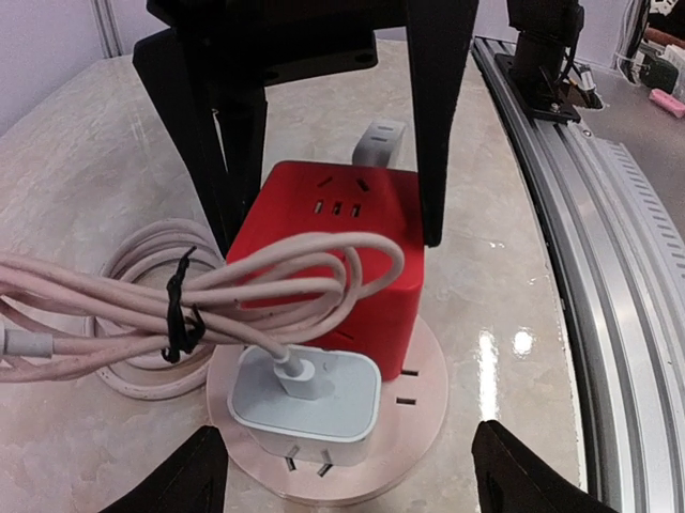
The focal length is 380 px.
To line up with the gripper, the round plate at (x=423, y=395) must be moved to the left in this image.
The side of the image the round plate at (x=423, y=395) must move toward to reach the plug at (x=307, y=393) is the left.
